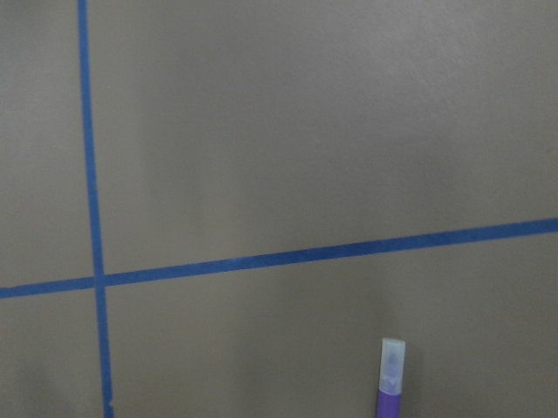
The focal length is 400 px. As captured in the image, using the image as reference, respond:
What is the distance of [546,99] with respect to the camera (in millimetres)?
283

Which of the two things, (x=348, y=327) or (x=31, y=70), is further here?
(x=31, y=70)

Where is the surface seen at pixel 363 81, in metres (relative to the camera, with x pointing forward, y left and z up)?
(0.313, -0.065, 0.098)

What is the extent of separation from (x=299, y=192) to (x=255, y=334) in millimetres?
118

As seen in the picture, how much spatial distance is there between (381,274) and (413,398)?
9.0 centimetres

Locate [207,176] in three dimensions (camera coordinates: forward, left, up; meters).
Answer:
(0.337, 0.060, 0.026)

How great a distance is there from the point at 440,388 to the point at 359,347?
6.2cm

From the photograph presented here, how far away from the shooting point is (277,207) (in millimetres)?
321

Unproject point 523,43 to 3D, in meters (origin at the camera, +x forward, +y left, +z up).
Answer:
(0.289, -0.176, 0.119)

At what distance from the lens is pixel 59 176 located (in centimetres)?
36.9

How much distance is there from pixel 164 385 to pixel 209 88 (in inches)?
9.90

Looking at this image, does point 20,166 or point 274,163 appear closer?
point 274,163

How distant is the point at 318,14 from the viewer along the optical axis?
325 mm

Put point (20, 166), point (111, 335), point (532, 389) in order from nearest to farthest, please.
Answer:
point (532, 389) < point (111, 335) < point (20, 166)

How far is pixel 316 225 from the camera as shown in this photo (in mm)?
313

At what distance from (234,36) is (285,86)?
65 mm

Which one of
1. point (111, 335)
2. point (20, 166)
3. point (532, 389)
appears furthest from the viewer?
point (20, 166)

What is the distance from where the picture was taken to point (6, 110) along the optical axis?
0.39 m

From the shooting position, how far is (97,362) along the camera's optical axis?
348 millimetres

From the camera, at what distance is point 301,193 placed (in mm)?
318

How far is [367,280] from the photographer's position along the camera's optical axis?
302 mm

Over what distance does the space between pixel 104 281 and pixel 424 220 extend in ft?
0.89
